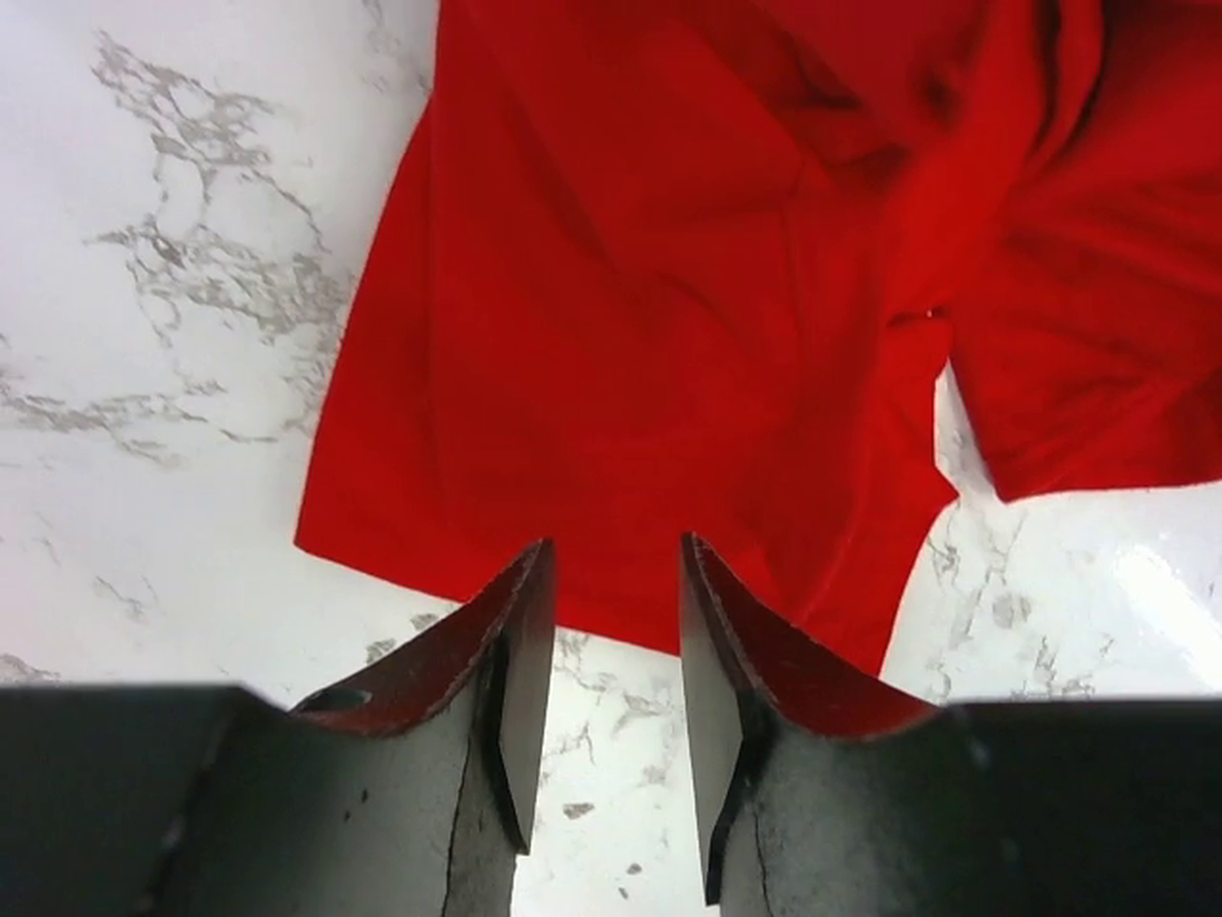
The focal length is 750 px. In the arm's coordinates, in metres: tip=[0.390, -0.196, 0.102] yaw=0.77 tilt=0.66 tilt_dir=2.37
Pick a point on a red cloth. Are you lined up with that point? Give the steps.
Red cloth: at (690, 239)
Spot straight below the gripper: (620, 484)
Offset right in the image ≈ 0.015 m
Offset up in the image ≈ 0.061 m
Image right, in the arm's axes = (cos(yaw), sin(yaw)) = (cos(0.77), sin(0.77)) = (0.718, 0.696)
Image up, in the arm's axes = (-sin(yaw), cos(yaw)) = (-0.696, 0.718)
Move = offset right × image right + offset up × image up = 0.015 × (0.718, 0.696) + 0.061 × (-0.696, 0.718) = (-0.032, 0.054) m
Target = tip + move = (0.390, -0.196) + (-0.032, 0.054) = (0.358, -0.142) m
Distance to move = √((-0.032)² + 0.054²) = 0.063 m
Lined up (within 0.02 m)? 0.063 ≥ 0.02, so no
